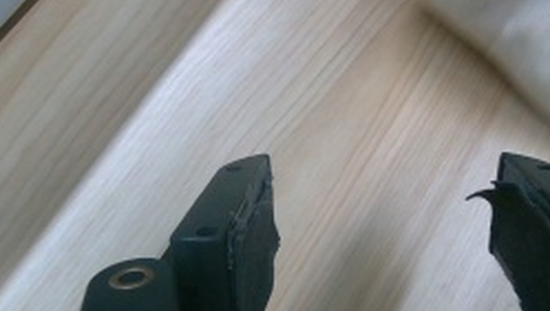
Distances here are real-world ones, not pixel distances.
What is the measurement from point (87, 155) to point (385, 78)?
90 millimetres

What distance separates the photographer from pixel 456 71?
151 mm

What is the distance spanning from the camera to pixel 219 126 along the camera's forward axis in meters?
0.146

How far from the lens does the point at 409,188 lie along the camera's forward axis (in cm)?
13.9

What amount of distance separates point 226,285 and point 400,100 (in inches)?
3.61

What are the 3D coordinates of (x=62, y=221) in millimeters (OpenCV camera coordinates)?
(-56, 18, 138)

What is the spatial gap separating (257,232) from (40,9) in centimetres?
10.7

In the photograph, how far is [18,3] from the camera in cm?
15.2

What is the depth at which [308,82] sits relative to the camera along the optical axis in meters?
0.150

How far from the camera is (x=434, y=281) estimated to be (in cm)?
13.1

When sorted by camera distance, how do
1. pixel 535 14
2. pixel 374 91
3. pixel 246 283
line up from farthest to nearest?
pixel 374 91 → pixel 535 14 → pixel 246 283

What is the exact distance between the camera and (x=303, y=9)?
15.8 cm

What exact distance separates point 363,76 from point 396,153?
27 millimetres

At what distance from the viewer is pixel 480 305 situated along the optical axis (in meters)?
0.128

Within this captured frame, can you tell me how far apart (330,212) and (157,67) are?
0.221ft

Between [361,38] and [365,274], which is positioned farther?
[361,38]

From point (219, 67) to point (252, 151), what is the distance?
28 millimetres

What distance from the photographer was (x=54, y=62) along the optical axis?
0.502 feet

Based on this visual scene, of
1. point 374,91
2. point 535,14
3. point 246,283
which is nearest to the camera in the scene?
point 246,283

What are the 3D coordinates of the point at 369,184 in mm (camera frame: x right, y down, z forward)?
(28, 8, 140)

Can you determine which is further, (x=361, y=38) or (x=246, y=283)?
(x=361, y=38)

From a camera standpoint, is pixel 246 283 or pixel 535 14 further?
pixel 535 14

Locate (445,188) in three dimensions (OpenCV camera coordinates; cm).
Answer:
(5.1, 1.0, 13.9)
